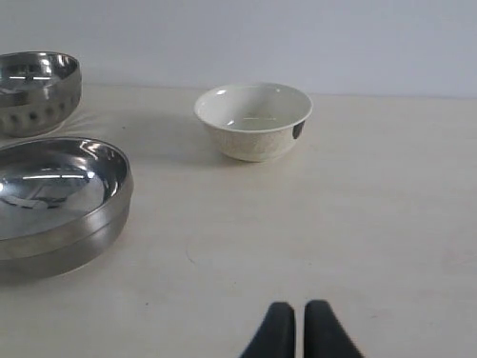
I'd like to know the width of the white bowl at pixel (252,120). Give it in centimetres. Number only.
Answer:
10.3
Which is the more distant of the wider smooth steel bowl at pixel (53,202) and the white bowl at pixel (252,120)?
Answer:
white bowl
